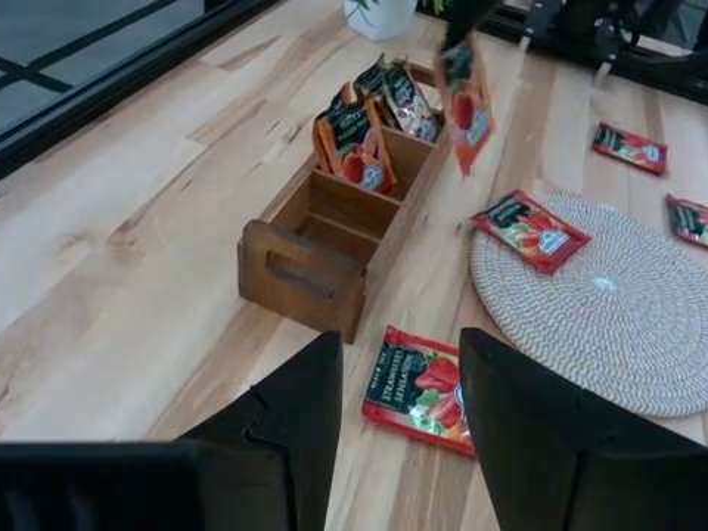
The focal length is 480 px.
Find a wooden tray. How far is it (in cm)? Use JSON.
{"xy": [307, 245], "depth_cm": 25.1}
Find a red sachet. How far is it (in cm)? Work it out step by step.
Pixel: (527, 227)
Opposite edges: (496, 204), (567, 255)
Apparent span = √((567 - 496)² + (255 - 204)²) = 87 px
Real span ≈ 6.7 cm
Distance = focal length · real span / apparent span = 480 · 6.7 / 87 = 37.0 cm
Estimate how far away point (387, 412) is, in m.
0.26
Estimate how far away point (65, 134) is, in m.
0.37
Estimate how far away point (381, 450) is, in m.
0.25
